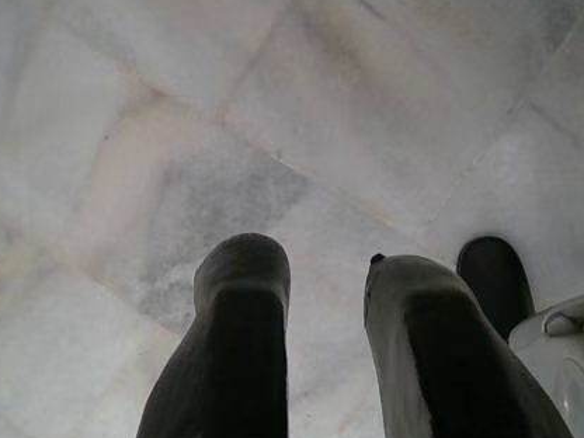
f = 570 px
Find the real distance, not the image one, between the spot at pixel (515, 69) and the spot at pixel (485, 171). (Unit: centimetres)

11.6 cm

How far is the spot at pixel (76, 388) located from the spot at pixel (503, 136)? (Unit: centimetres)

61.0 cm

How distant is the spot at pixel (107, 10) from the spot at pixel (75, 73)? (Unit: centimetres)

9.0 cm

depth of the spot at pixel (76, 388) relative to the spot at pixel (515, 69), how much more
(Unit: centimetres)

11.6 cm

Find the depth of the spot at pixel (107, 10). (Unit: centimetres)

70.7 cm

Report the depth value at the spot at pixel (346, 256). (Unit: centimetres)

66.4 cm

